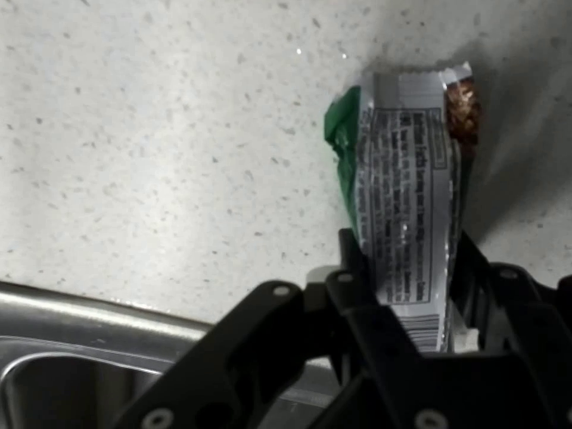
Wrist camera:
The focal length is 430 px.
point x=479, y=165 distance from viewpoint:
15.4 centimeters
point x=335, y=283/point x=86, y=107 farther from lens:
Point x=86, y=107
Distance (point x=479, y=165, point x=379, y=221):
5.0 centimeters
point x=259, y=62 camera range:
14.5 centimeters
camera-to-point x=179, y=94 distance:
15.4 centimeters
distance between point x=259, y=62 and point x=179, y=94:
3.1 centimeters
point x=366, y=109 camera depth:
13.5 centimeters
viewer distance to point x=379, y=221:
13.4 centimeters
